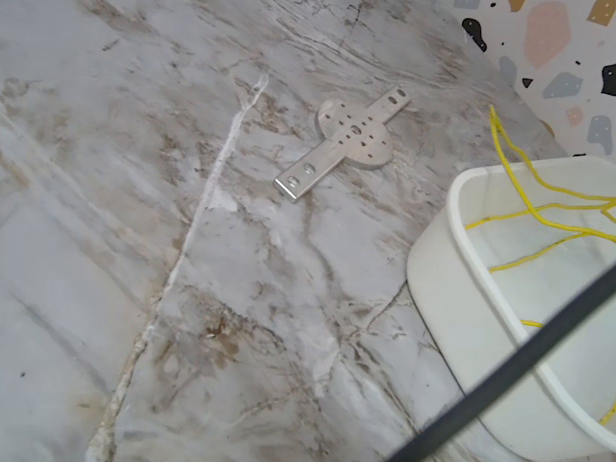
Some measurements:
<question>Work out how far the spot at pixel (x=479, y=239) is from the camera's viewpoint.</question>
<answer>36.4 cm.</answer>
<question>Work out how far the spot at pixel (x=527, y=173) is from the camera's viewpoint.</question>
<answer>32.6 cm.</answer>
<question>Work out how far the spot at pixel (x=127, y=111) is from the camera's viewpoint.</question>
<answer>28.6 cm.</answer>
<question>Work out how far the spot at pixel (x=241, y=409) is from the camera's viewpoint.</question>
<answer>21.5 cm.</answer>
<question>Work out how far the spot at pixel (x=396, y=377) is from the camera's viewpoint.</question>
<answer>26.4 cm.</answer>
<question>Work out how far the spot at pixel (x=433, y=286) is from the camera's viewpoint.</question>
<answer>27.7 cm.</answer>
